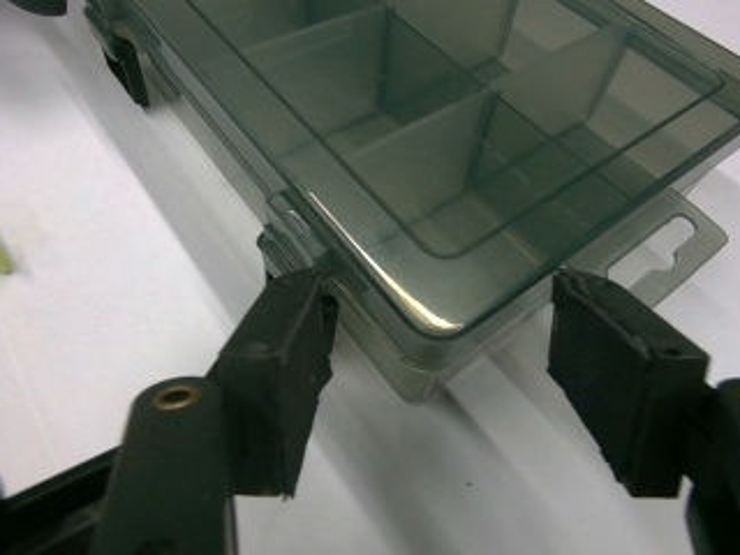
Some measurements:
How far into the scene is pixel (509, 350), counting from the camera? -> 14.0 cm
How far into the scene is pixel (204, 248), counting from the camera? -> 15.5 cm
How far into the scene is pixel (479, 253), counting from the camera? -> 10.2 cm
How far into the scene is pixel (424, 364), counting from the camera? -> 9.9 cm
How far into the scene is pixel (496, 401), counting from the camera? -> 13.2 cm
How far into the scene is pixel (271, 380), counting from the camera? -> 6.8 cm
